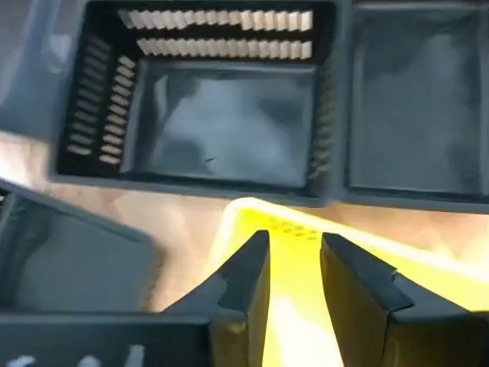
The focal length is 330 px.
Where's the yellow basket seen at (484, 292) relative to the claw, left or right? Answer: Right
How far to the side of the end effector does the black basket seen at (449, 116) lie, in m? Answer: Right: 0.103 metres
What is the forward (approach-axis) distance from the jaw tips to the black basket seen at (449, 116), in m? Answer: 0.114 metres
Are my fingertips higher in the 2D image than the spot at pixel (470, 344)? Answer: Yes
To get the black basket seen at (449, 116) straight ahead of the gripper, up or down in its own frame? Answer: Up
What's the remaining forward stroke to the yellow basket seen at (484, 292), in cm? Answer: 5.8 centimetres
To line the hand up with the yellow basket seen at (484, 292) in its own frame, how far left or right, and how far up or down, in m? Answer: Right: 0.112 metres; down: 0.067 metres
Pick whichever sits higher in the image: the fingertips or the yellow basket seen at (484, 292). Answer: The fingertips
